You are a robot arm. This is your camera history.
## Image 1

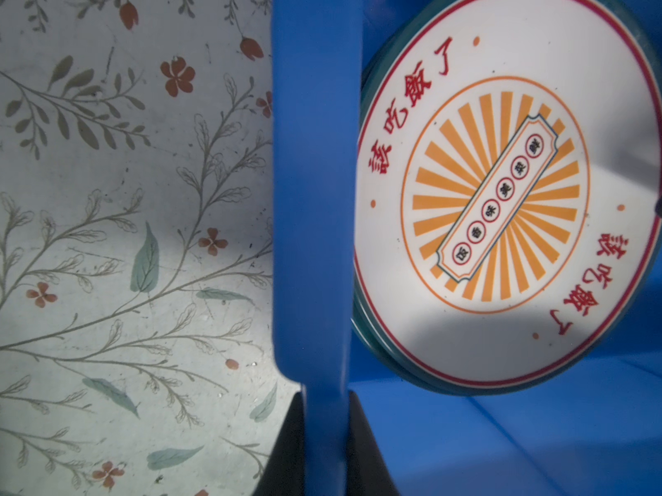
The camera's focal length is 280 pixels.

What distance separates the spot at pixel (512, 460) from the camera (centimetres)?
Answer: 13.4 cm.
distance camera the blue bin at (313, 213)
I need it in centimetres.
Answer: 6.3 cm.
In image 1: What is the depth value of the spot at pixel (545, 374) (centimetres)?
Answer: 16.9 cm.
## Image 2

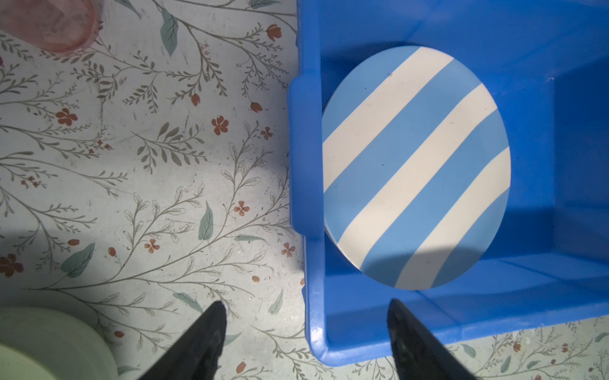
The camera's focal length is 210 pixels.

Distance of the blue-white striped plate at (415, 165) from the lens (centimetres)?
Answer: 20.0 cm.
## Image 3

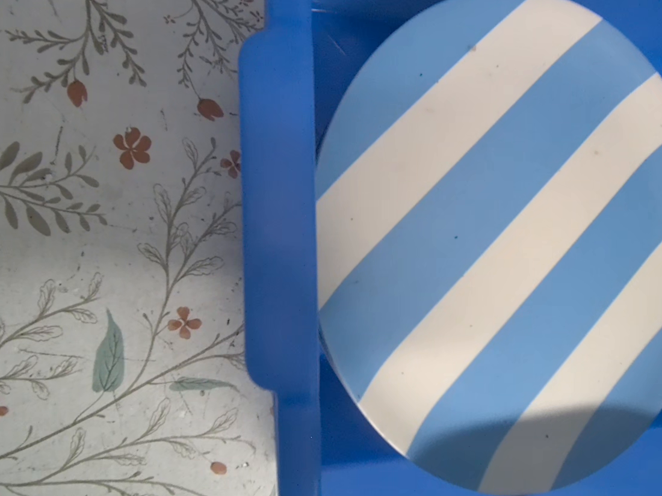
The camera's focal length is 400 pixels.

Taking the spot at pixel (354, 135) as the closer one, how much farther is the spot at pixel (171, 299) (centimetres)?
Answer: 2.9 cm.
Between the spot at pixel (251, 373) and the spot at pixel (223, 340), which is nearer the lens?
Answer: The spot at pixel (251, 373).
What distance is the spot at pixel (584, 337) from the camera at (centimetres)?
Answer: 18.5 cm.
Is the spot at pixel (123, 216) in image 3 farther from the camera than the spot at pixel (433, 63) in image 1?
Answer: Yes.
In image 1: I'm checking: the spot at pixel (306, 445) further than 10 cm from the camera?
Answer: No.
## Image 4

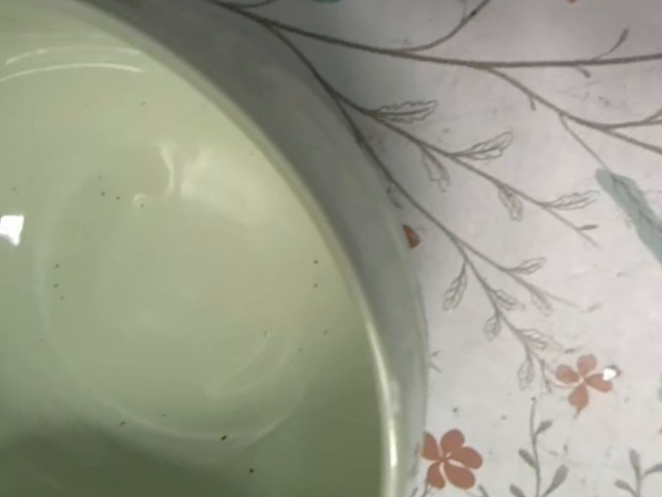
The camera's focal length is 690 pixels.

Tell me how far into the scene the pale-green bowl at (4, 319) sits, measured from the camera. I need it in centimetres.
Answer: 22.5 cm.
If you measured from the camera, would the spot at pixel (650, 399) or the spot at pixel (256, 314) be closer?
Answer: The spot at pixel (650, 399).
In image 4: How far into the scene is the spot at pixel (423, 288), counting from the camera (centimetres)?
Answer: 19.6 cm.
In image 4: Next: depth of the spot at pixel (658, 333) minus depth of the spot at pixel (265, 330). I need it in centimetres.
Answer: -4.0 cm.
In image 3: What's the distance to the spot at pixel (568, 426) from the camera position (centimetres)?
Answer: 17.8 cm.
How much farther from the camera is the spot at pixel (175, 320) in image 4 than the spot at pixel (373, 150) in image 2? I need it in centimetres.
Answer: 3.4 cm.
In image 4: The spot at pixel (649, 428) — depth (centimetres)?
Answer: 18.6 cm.
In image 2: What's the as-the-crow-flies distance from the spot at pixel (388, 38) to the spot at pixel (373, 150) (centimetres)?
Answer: 9.8 cm.
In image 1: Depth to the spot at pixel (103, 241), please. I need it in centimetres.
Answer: 14.1 cm.
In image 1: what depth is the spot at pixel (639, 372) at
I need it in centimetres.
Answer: 20.1 cm.
